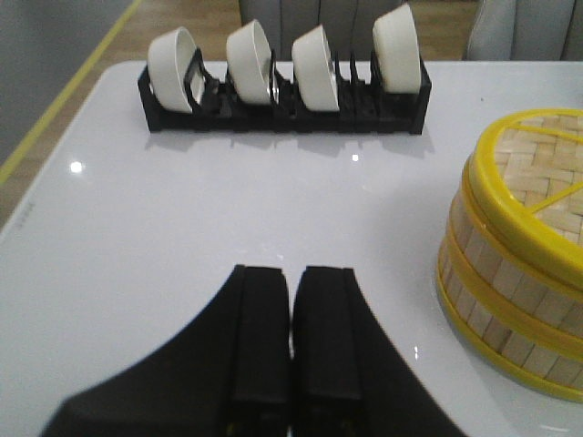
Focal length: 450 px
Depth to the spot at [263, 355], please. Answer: 84 mm
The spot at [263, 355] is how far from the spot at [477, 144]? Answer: 353 mm
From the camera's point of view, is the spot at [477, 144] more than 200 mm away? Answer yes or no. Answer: yes
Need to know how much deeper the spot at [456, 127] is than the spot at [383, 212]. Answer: 131 mm
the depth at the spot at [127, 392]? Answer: 68 mm
